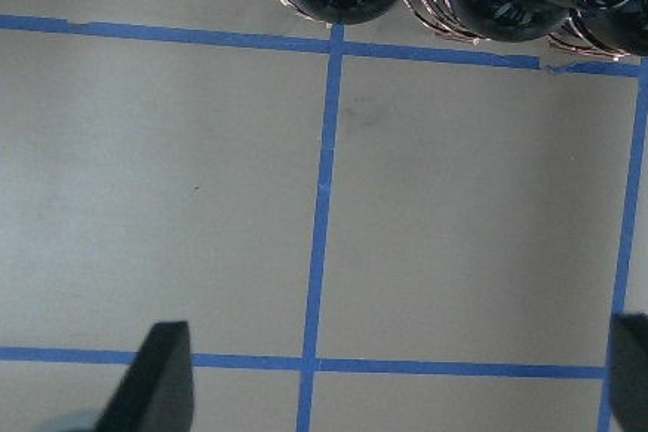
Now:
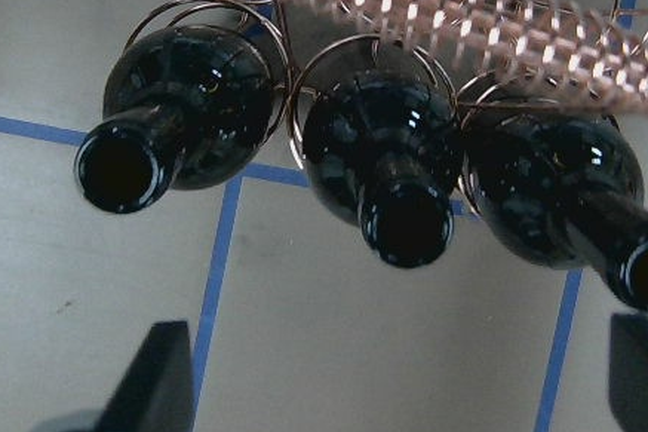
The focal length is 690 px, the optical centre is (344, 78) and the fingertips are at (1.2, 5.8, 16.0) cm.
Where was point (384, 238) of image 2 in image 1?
out of view
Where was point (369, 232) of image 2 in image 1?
out of view
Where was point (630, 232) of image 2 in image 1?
out of view
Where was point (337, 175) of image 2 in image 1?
out of view
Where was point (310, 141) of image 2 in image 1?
out of view
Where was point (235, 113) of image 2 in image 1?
out of view
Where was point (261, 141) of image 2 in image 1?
out of view
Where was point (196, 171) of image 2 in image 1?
[358, 4]
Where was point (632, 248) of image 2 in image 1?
out of view
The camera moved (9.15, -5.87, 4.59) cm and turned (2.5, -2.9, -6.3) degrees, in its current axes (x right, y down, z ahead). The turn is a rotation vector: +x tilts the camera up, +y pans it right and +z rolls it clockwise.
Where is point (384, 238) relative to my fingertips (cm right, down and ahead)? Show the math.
Same point in image 1: out of view, so can't triangulate
Estimated depth ≈ 20.3 cm
Right of the camera = (x - centre x) * depth / focal length = (384 - 344) * 20.3 / 690 = 1.2 cm
Down from the camera = (y - centre y) * depth / focal length = (238 - 78) * 20.3 / 690 = 4.7 cm
Offset = (right, down, depth) - fingertips = (1.2, 4.7, 20.3) - (1.2, 5.8, 16.0) = (0.0, -1.1, 4.3) cm
Between the fingers? no
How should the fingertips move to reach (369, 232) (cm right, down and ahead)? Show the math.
Same point in image 1: out of view, so can't triangulate
Estimated depth ≈ 20.4 cm
Right of the camera = (x - centre x) * depth / focal length = (369 - 344) * 20.4 / 690 = 0.7 cm
Down from the camera = (y - centre y) * depth / focal length = (232 - 78) * 20.4 / 690 = 4.6 cm
Offset = (right, down, depth) - fingertips = (0.7, 4.6, 20.4) - (1.2, 5.8, 16.0) = (-0.5, -1.2, 4.4) cm
Between the fingers? no
